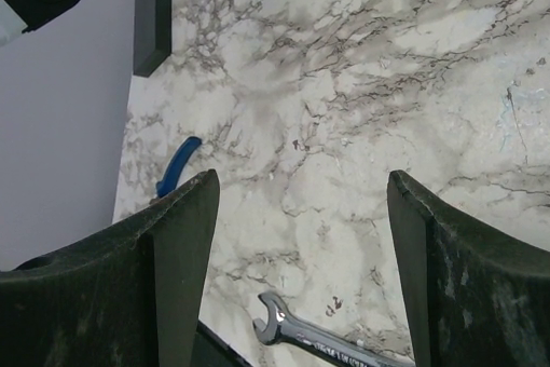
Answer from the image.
Prompt: sideways offset the marble located at (445, 23) vs gripper
Response: 9.0 cm right

Prompt: gripper pushed 40 cm where it points... still short of the marble located at (445, 23)? Yes or no?
Response: No

